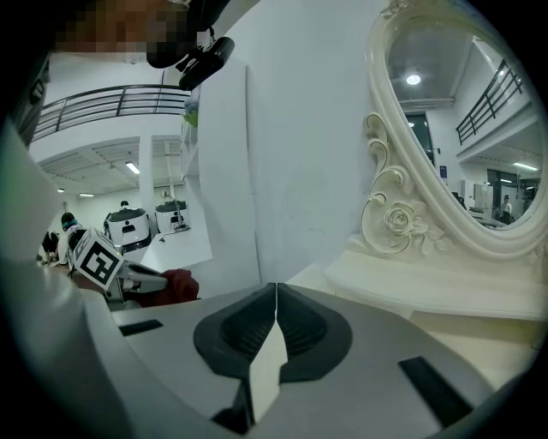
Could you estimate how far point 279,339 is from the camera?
0.185 metres

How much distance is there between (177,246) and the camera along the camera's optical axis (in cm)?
71.1

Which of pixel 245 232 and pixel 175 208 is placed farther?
pixel 175 208

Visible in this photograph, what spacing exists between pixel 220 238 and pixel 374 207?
1.926ft

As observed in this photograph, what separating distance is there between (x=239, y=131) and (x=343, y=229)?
2.127 ft

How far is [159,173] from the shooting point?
111.40 inches

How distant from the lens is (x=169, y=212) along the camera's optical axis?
1422 millimetres

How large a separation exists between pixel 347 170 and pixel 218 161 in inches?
20.27

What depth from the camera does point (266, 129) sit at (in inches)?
19.60

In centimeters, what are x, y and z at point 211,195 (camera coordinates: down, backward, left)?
(-10.8, -52.4, 28.0)

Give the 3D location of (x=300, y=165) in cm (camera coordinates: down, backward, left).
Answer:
(-18.8, -41.8, -8.5)

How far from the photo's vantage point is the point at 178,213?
1.143 m

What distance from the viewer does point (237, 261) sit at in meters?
0.641

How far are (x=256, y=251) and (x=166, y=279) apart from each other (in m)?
0.508

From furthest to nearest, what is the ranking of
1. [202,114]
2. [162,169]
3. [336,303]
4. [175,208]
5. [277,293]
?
[162,169] → [175,208] → [202,114] → [277,293] → [336,303]

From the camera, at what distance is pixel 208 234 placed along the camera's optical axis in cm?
53.3

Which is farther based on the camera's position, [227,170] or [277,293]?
[227,170]
